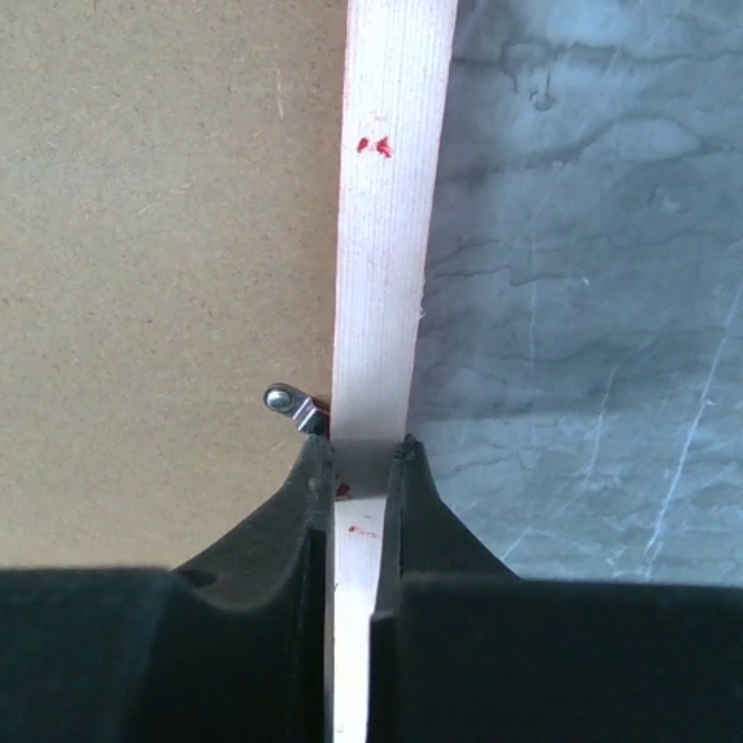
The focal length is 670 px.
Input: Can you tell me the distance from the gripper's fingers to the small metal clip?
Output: 0.024 meters
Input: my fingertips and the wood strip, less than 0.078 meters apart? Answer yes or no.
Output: yes
